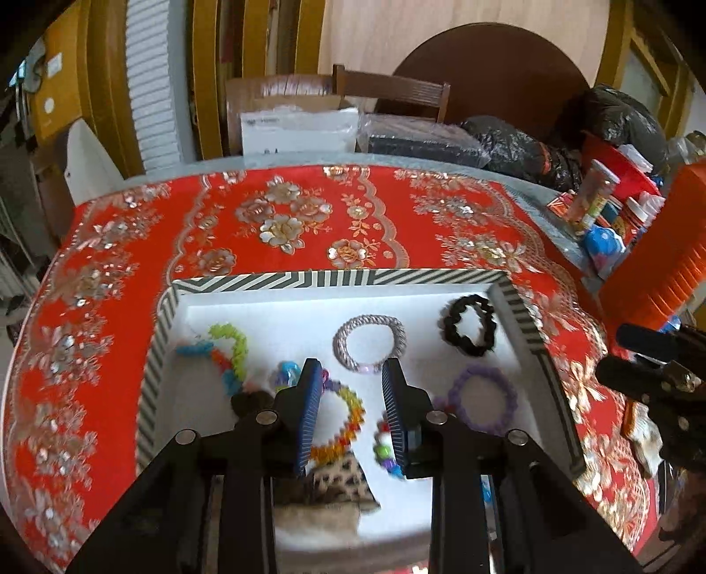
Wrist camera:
In this picture, how far from the camera is pixel (497, 114)? No need to be exact. Tell me briefly. Pixel (497, 114) appears at a camera distance of 816 mm.
In this picture, how far from the camera is pixel (333, 222)? No need to be exact. Tell me briefly. Pixel (333, 222) appears at a camera distance of 333 mm.
In this picture, how far from the camera is pixel (144, 159)? No need to be exact. Tell me briefly. Pixel (144, 159) appears at a camera distance of 726 mm.
In this picture, how far from the camera is pixel (310, 118)? No need to be exact. Tell me briefly. Pixel (310, 118) appears at a camera distance of 472 mm.
In this picture, how far from the camera is pixel (217, 351)? No need to be exact. Tell me briefly. Pixel (217, 351) appears at a camera distance of 200 mm.
In this picture, how far from the camera is pixel (405, 148)? No need to be exact. Tell me briefly. Pixel (405, 148) appears at a camera distance of 530 mm.
How much is the distance from pixel (497, 114) to pixel (144, 159)? No need to be exact. Tell me briefly. The distance from pixel (497, 114) to pixel (144, 159) is 1441 mm.
What's the distance to pixel (523, 124) from the camera position? No need to be exact. Tell me briefly. Pixel (523, 124) appears at a camera distance of 830 mm.
